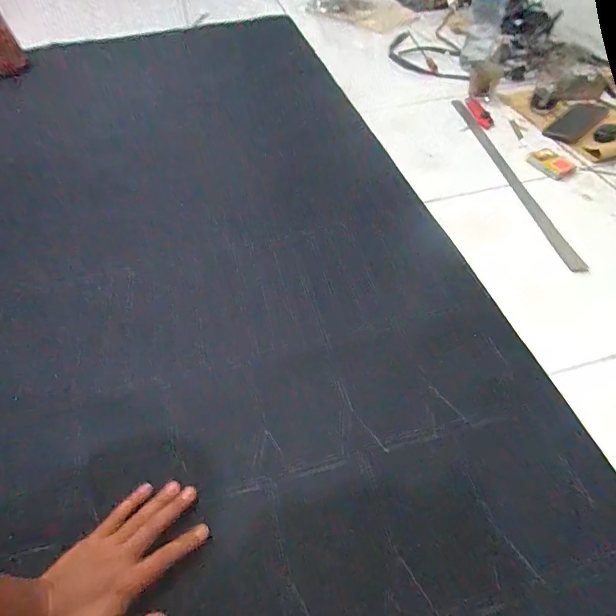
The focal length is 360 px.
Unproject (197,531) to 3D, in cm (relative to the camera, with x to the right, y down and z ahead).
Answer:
(-11.8, 24.0, 38.5)

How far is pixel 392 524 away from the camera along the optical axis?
1.373ft

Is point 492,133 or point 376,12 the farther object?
point 376,12

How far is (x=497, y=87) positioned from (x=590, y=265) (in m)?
0.622

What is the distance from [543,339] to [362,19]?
1.521 meters

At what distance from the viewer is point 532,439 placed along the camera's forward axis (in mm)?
430

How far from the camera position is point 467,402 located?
45.9 centimetres

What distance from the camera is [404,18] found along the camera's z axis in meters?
1.420

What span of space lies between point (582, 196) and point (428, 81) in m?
0.595

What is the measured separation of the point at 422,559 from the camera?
0.395m

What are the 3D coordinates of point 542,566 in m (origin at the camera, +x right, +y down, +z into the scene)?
(0.235, 0.260, 0.360)

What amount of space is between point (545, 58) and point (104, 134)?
125.5 cm

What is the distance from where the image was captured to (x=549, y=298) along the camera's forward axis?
55.8 cm

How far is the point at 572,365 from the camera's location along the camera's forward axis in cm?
50.6

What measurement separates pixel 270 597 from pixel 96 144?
118.6cm

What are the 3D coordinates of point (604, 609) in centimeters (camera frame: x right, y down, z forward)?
(27.3, 27.8, 33.1)

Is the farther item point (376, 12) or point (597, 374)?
point (376, 12)

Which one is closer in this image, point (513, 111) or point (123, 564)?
point (123, 564)

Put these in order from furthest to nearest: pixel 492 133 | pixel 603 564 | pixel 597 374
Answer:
pixel 492 133
pixel 597 374
pixel 603 564

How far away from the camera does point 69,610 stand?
1.080 ft

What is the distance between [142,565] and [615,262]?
795 millimetres

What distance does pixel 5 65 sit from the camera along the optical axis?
40.08 inches

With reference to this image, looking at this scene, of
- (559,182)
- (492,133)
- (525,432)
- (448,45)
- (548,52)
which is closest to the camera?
(525,432)
